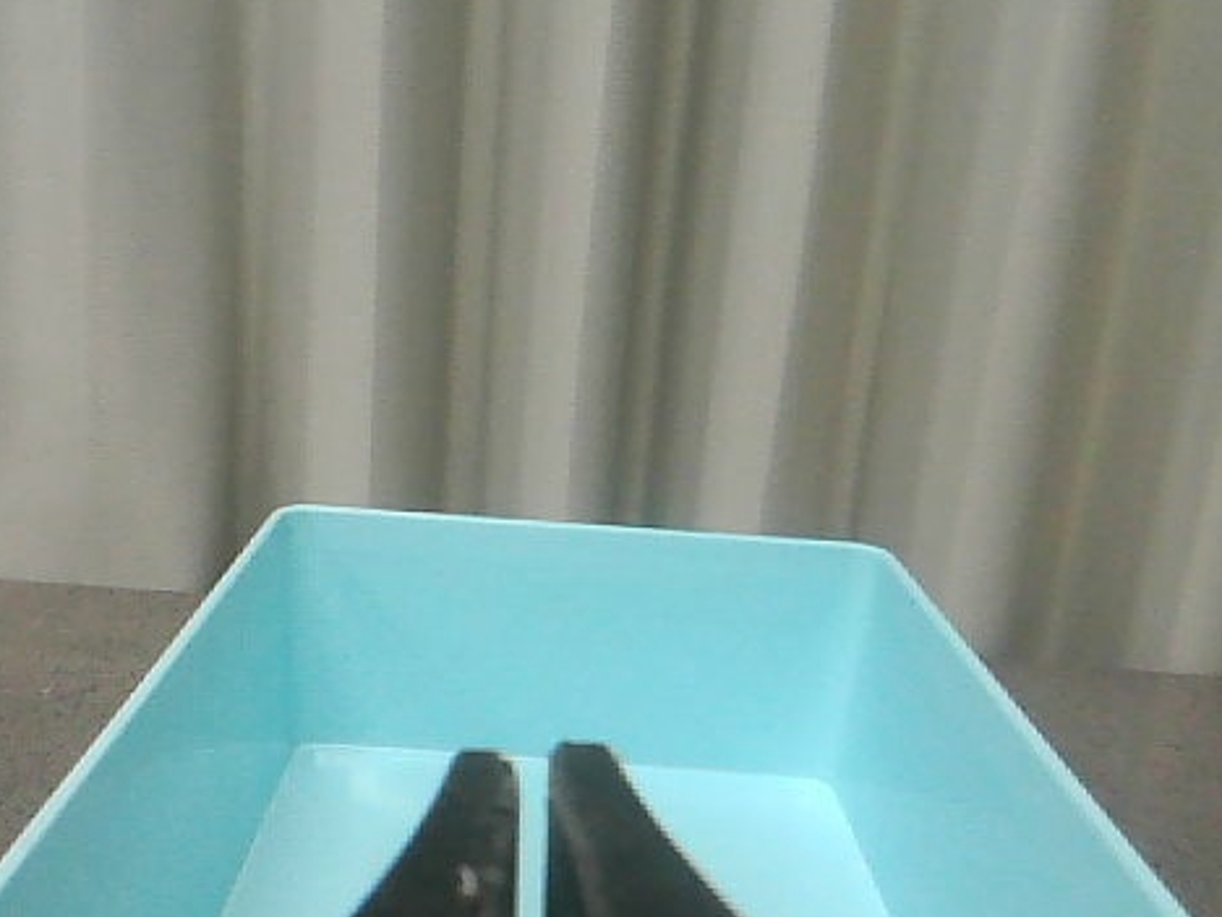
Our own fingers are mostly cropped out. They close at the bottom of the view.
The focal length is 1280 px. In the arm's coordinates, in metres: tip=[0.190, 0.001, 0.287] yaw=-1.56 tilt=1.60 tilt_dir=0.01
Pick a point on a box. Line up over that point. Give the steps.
Box: pixel (580, 646)
Going straight down, the gripper lands: below the image
Offset right in the image: about 0.044 m
Offset up in the image: about 0.368 m
Image right, in the arm's axes = (cos(yaw), sin(yaw)) = (cos(-1.56), sin(-1.56)) = (0.011, -1.000)
Image up, in the arm's axes = (-sin(yaw), cos(yaw)) = (1.000, 0.011)
Move = offset right * image right + offset up * image up = 0.044 * (0.011, -1.000) + 0.368 * (1.000, 0.011) = (0.368, -0.040) m
Goal = tip + move = (0.190, 0.001) + (0.368, -0.040) = (0.558, -0.039) m
Distance to move = sqrt(0.368^2 + (-0.040)^2) = 0.370 m
Already lined up (within 0.02 m)? 0.370 >= 0.02, so no
